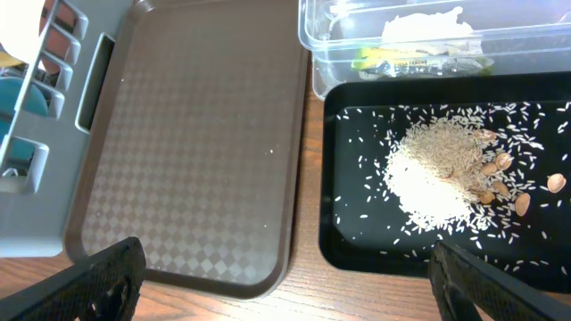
| the point at (x=185, y=181) z-depth | 36.3 centimetres. |
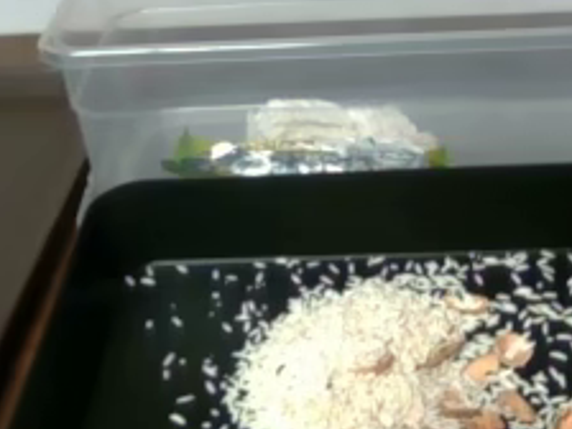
| the point at (x=547, y=399) z-depth | 30.9 centimetres. |
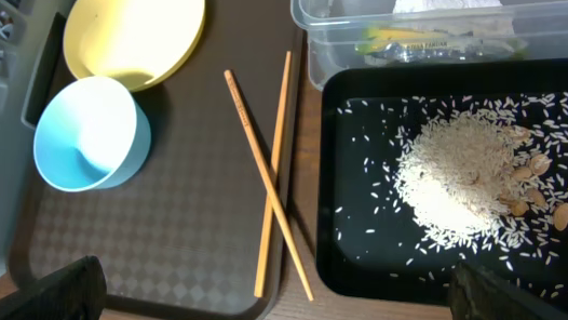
| the point at (x=386, y=129) z-depth | 32.4 centimetres. |
